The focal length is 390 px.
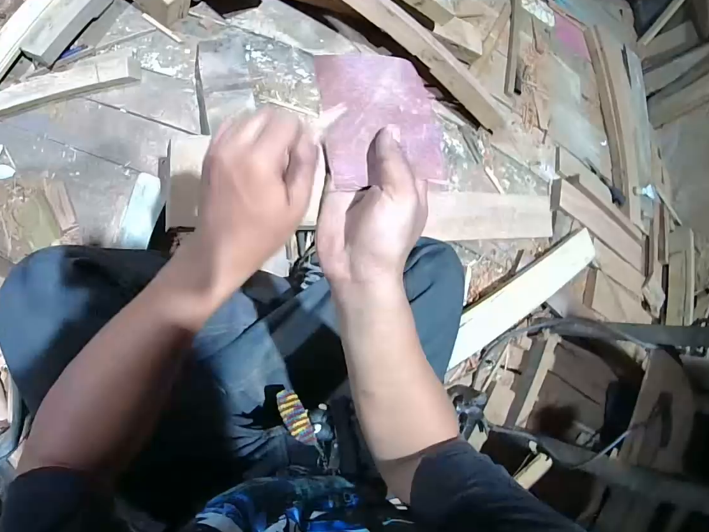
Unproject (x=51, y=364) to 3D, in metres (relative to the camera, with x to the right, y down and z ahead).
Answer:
(-0.231, 0.081, 0.230)

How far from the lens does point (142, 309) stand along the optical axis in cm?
24.7

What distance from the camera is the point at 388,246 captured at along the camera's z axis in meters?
0.257

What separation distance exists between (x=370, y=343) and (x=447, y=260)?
0.267m

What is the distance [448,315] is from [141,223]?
0.514m

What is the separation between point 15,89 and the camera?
51.0 cm

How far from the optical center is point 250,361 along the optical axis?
1.593 ft

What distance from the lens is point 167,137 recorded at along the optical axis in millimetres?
644

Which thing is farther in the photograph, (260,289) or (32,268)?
(260,289)

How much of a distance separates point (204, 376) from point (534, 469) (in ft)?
2.205

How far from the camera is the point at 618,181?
1.148m

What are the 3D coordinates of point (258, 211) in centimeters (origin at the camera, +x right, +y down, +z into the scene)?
(-6.1, -3.5, 24.5)

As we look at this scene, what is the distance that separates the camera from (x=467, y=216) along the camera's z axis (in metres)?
0.869

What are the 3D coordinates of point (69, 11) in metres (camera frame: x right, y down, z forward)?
(-0.565, -0.549, 0.526)

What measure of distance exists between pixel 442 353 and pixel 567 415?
2.278 feet

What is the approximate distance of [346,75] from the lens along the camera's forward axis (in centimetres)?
25.1

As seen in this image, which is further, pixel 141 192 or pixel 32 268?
pixel 141 192

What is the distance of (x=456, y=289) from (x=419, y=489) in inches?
11.59

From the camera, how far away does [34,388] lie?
0.753 ft

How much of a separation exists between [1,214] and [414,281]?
2.469ft
